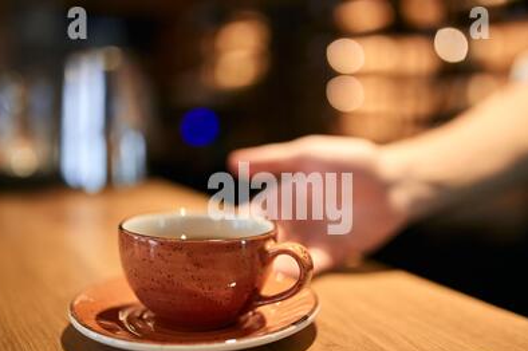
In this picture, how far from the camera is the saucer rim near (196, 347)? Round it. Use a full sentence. The camera is separated from the saucer rim near (196, 347) by 20 inches.
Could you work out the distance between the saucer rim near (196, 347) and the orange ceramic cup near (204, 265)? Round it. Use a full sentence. The saucer rim near (196, 347) and the orange ceramic cup near (204, 265) sit about 2 inches from each other.
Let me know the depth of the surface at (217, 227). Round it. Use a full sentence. The surface at (217, 227) has a depth from the camera of 25 inches.
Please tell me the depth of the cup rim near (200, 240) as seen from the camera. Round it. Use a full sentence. Looking through the camera, the cup rim near (200, 240) is about 22 inches away.
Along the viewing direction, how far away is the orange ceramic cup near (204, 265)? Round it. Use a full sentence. From the lens, the orange ceramic cup near (204, 265) is about 22 inches away.
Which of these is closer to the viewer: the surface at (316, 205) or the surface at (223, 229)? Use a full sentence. Looking at the surface at (316, 205) and the surface at (223, 229), what sits nearer the lens is the surface at (223, 229).
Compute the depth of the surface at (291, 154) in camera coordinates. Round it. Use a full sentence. Relative to the camera, the surface at (291, 154) sits at a depth of 32 inches.
